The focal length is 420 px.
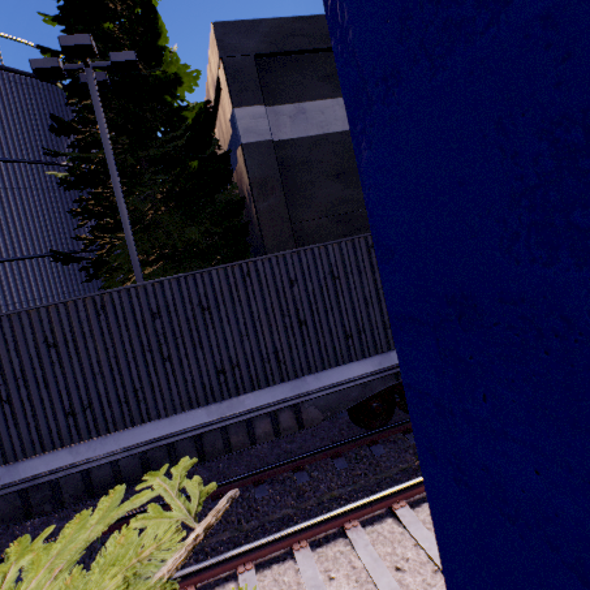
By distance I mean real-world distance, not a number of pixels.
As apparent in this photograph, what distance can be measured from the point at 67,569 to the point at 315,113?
13.1 meters

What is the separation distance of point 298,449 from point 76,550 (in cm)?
787

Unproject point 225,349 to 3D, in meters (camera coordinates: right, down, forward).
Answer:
(-1.24, 0.97, 7.64)

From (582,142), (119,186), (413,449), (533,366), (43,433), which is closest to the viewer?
(582,142)

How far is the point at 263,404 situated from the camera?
7.62 metres

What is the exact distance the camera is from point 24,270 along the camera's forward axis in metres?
13.2

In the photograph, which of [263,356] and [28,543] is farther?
[263,356]

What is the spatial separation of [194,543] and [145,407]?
258 inches

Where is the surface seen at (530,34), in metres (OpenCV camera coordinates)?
(0.38, -0.42, 0.64)

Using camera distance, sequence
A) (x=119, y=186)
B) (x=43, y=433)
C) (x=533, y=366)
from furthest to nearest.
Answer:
(x=119, y=186) → (x=43, y=433) → (x=533, y=366)

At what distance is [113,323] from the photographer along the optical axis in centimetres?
719

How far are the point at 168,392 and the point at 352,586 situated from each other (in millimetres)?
4115

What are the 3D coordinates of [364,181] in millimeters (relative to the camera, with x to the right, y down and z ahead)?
(227, -372, 1337)

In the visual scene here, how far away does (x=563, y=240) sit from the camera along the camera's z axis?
0.69 m

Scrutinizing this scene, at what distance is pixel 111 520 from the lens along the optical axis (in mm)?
1498

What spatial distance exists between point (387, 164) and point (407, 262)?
29 cm

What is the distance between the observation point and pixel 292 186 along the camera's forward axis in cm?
1254

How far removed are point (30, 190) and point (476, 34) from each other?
15915mm

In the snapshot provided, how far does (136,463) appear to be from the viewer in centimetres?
727

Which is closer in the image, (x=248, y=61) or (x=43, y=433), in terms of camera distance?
(x=43, y=433)

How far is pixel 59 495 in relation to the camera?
700 centimetres

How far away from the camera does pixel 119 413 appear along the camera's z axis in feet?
23.9

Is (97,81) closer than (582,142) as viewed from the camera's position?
No
